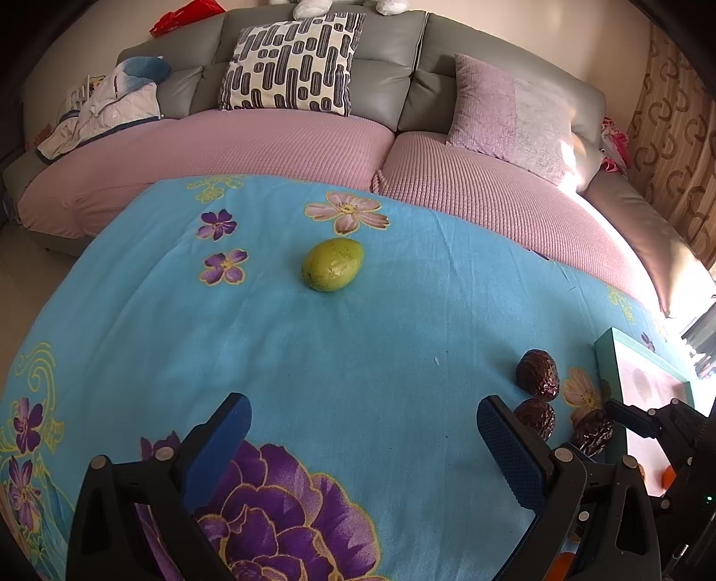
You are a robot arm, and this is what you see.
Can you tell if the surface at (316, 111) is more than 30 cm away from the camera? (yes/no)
Yes
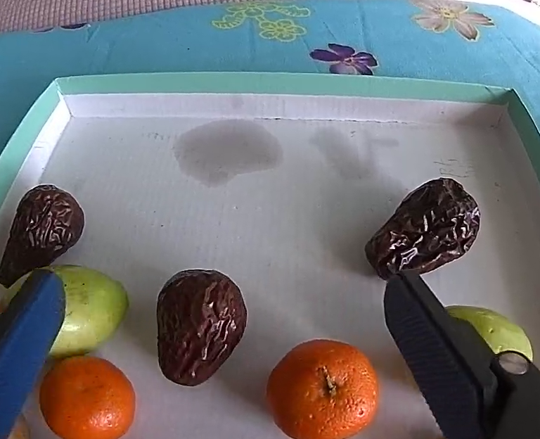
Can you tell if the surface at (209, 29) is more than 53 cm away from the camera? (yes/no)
No
